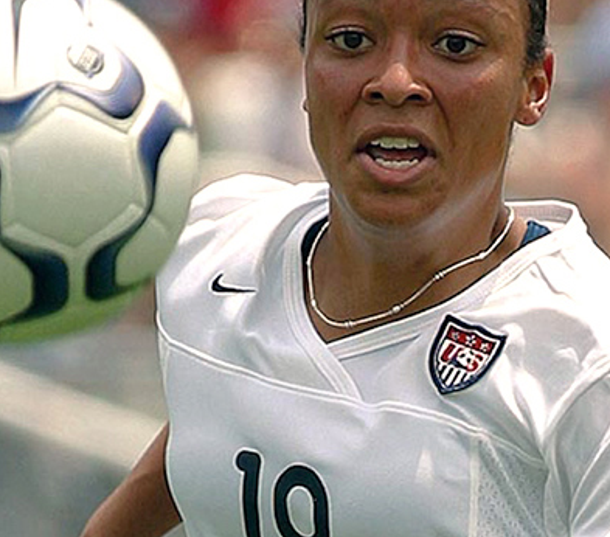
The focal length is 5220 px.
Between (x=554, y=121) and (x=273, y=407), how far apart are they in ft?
47.9

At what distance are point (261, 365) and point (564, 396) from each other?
0.78 meters

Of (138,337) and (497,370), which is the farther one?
(138,337)

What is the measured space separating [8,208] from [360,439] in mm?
993

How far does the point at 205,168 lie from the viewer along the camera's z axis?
66.8 ft

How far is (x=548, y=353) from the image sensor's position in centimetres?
682

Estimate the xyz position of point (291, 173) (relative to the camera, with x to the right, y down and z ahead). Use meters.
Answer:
(-0.05, -0.37, 20.19)

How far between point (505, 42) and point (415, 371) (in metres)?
0.46

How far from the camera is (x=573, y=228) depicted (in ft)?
24.1

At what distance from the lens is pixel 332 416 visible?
7.07 meters

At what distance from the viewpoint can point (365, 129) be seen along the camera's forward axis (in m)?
6.96

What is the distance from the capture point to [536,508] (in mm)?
6830

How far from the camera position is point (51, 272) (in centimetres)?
787

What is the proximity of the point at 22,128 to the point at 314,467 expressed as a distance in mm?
982

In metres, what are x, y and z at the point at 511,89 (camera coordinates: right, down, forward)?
(0.28, -0.24, 7.05)

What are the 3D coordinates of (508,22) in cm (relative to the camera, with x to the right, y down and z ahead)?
(27, -33, 700)

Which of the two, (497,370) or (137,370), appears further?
(137,370)

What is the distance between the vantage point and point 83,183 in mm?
7804

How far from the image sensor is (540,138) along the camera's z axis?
21.3m

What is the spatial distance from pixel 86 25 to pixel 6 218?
464 millimetres

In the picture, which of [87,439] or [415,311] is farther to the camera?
[87,439]
